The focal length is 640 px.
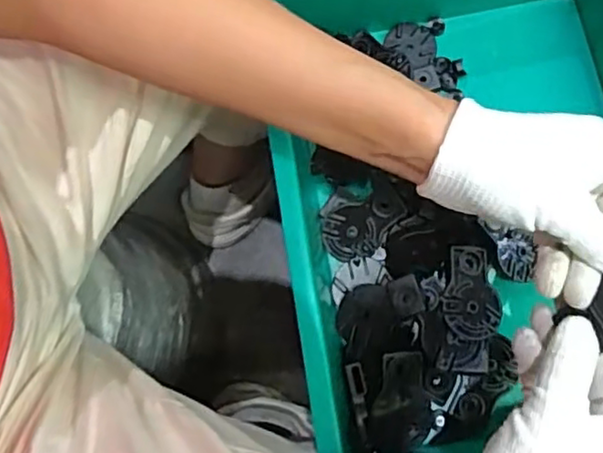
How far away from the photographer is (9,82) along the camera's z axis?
0.459 meters

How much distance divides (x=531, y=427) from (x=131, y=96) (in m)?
0.335

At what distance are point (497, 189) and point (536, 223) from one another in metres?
0.025

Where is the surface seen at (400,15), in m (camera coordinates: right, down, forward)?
(0.076, -0.164, 0.475)

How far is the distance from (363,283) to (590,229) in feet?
0.642

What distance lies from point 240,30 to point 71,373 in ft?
0.945

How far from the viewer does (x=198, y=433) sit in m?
0.417

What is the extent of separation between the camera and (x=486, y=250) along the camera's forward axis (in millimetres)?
433

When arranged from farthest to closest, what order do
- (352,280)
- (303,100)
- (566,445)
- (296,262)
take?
(352,280)
(296,262)
(303,100)
(566,445)

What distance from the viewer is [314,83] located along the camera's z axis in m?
0.302

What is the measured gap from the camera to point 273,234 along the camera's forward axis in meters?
0.808

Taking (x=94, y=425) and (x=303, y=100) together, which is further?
(x=94, y=425)

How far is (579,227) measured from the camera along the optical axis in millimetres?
286

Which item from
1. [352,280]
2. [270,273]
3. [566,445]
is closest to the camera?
[566,445]

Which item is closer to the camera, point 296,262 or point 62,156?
point 296,262

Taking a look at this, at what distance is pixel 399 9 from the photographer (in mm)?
470

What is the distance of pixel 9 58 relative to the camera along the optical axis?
17.95 inches

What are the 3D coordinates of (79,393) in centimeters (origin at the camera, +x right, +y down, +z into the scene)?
(-14.0, 10.6, 46.3)

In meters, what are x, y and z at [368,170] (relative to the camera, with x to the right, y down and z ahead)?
(0.051, -0.042, 0.476)

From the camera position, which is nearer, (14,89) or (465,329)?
(465,329)

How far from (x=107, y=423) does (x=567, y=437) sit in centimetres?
28.6

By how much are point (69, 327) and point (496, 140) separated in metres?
0.352

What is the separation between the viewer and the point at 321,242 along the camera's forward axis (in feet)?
1.527
